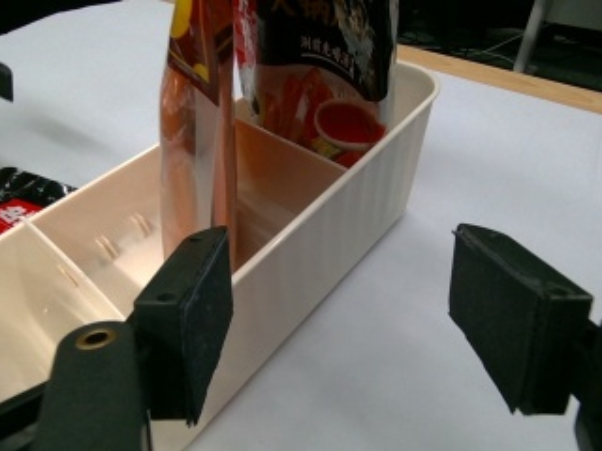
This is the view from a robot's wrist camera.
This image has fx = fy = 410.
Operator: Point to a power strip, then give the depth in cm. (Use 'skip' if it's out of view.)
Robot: skip
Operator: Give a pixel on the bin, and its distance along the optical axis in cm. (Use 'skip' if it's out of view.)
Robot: <324, 217>, 16.9 centimeters
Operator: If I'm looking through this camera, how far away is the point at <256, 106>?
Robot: 26.3 centimeters
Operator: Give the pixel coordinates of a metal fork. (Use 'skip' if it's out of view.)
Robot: skip
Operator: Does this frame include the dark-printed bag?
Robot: Yes
